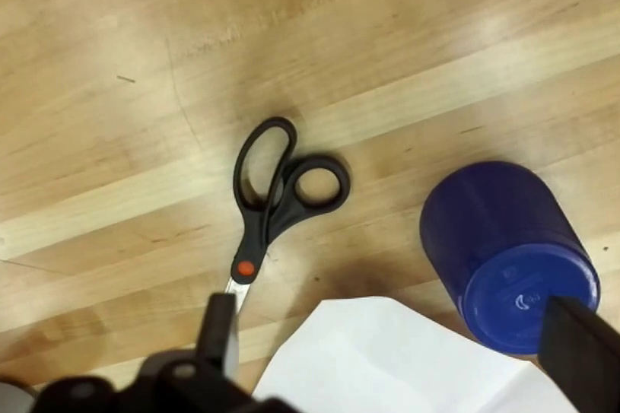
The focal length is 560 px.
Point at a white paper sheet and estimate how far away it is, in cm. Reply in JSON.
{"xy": [394, 381], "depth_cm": 38.8}
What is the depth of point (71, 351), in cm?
43.7
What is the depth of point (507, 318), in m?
0.269
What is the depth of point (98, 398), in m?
0.103
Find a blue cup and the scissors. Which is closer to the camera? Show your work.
Blue cup: at (505, 252), depth ~ 25.5 cm
Scissors: at (272, 214), depth ~ 35.2 cm
Compare the depths: 25.5 < 35.2
Closer: blue cup
